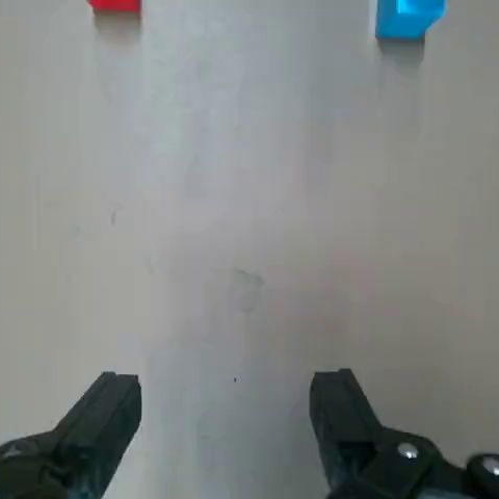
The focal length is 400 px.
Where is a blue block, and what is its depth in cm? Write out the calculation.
Position in the image: (403, 20)
Edges: (376, 19), (438, 19)
Apparent span = 438 - 376 = 62 px
True span ~ 3.9 cm
Depth = focal length * true span / apparent span = 400 * 3.9 / 62 = 25.2 cm
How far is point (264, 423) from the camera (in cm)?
31.4
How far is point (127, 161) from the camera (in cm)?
28.2
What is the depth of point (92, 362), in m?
0.299
